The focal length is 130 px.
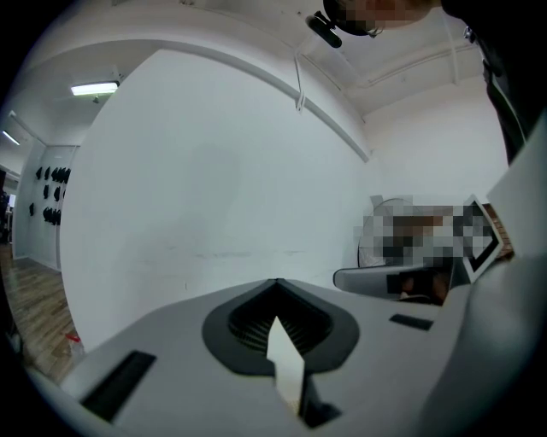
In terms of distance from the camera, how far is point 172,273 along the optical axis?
340 millimetres

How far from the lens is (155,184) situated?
13.05 inches

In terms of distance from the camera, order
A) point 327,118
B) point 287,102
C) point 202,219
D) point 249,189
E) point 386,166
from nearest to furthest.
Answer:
point 202,219 → point 249,189 → point 287,102 → point 327,118 → point 386,166

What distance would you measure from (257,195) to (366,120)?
7.614 ft

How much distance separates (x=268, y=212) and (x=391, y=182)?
1.663 metres

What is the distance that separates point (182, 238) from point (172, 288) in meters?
0.179

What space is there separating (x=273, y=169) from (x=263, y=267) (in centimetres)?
44.7

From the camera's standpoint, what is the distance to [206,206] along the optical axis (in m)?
0.422

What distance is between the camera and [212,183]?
1.432 feet

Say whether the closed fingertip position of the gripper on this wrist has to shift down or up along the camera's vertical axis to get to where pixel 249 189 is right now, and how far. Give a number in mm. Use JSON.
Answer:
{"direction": "up", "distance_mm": 171}

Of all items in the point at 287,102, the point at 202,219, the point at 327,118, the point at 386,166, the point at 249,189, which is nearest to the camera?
the point at 202,219

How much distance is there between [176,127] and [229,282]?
2.078ft

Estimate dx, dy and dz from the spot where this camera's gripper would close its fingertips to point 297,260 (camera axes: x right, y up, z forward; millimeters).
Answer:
(106, -164, 513)

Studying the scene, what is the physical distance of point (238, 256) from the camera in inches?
18.55

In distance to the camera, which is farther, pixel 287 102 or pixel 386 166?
pixel 386 166

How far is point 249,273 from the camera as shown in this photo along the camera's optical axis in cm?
48.8

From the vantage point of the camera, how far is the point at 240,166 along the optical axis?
19.65 inches

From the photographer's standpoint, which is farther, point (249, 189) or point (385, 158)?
point (385, 158)

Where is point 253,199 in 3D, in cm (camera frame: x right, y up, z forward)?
(-8.6, 7.6, 52.1)

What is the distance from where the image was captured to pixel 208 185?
0.428 m

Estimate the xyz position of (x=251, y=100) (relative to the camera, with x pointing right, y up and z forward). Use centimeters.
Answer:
(-12.0, 63.0, 54.1)

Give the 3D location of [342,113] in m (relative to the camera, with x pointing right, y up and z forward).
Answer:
(0.717, 1.098, 1.045)

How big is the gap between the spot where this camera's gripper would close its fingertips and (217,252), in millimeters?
390

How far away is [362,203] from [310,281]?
98.0cm

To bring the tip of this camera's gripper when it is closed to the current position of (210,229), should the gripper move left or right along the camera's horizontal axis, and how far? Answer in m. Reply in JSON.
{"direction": "left", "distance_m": 0.231}

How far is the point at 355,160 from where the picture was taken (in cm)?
117.2

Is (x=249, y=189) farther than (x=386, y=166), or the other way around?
(x=386, y=166)
